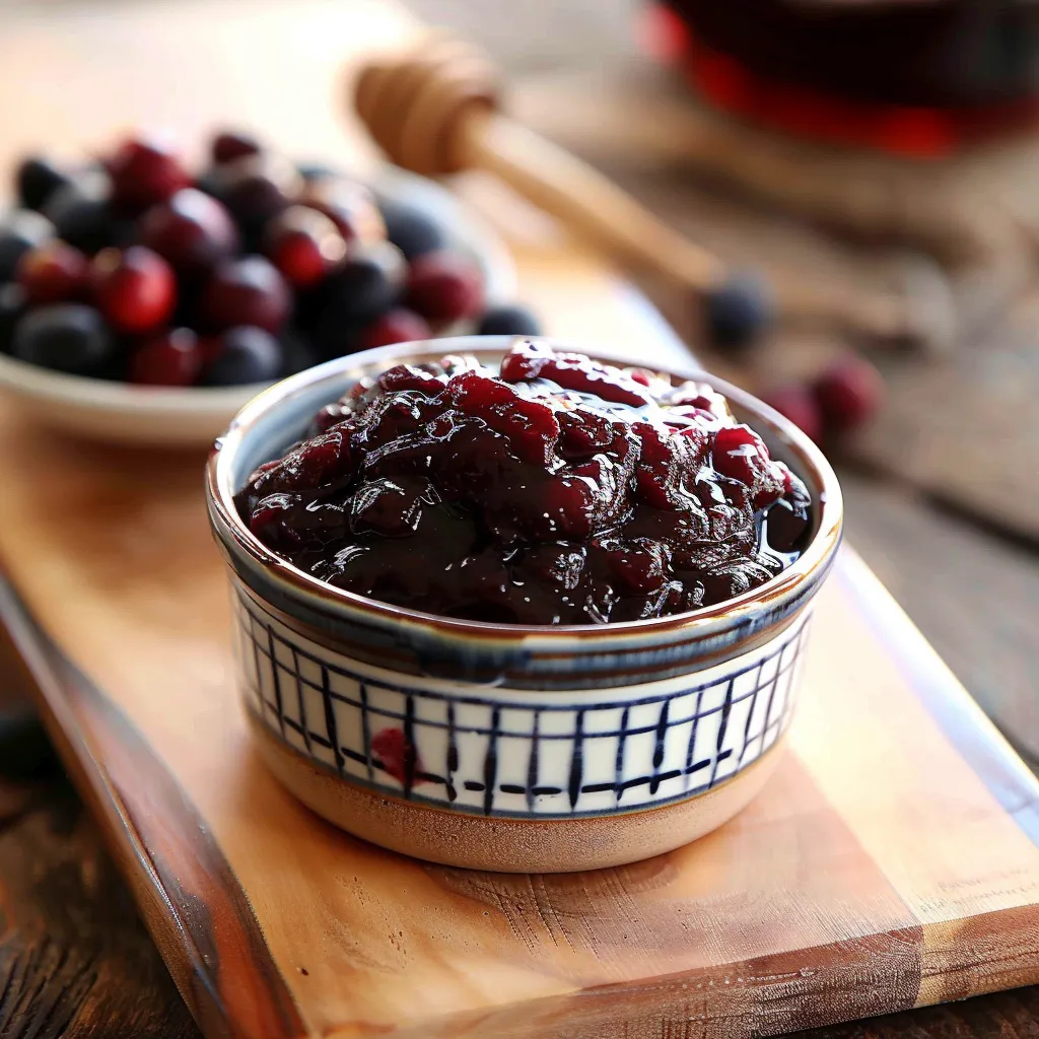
[INFO] 3D distance between the berry pile located at [531, 491] and the cranberry located at [190, 231]: 14.5 centimeters
[INFO] farther item, the cranberry located at [190, 231] vs the berry pile located at [531, 491]: the cranberry
[INFO] the bowl rim located at [502, 632] depth (from camera): 28.7 centimeters
[INFO] the wooden honey dipper camera depth: 55.1 centimeters
[INFO] more distant: the ceramic bowl located at [504, 686] or the blueberry located at [66, 340]: the blueberry
